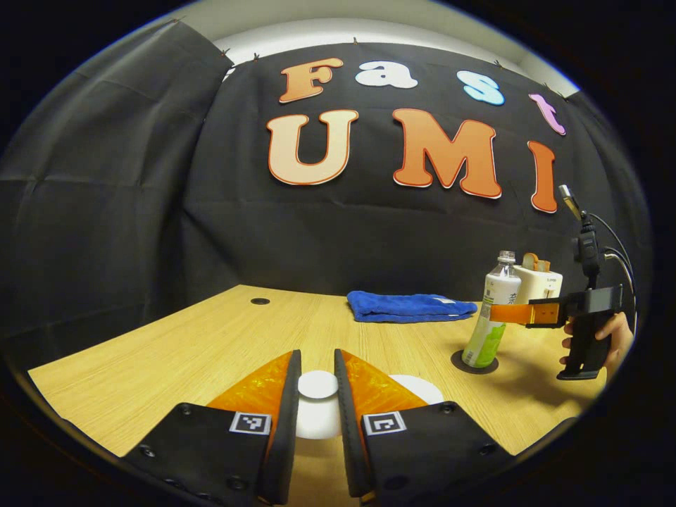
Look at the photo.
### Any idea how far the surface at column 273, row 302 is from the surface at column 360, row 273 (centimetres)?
Approx. 29.2 centimetres.

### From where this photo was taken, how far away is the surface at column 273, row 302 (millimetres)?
Approx. 644 millimetres.

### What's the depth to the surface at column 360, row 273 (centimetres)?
Approx. 72.1 centimetres.

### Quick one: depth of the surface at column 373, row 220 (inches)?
Approx. 27.2 inches.

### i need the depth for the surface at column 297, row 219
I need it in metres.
Approx. 0.731 metres.

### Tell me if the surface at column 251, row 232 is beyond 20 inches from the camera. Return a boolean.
True

